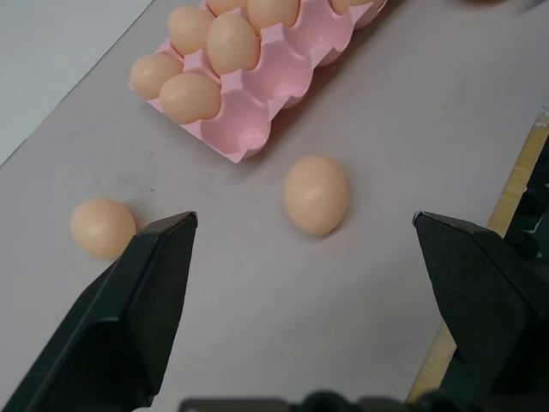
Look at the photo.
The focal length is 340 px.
Of the surface at x=196, y=85 and the surface at x=137, y=97, the more remote from the camera is the surface at x=137, y=97.
When the surface at x=35, y=157 and the surface at x=123, y=398 are compared by distance to the camera, the closer is the surface at x=123, y=398.
Looking through the camera, the surface at x=513, y=150 is about 0.19 meters away.
The surface at x=79, y=69 sits 0.34 meters from the camera.
The surface at x=512, y=183 sits 0.19 meters from the camera.
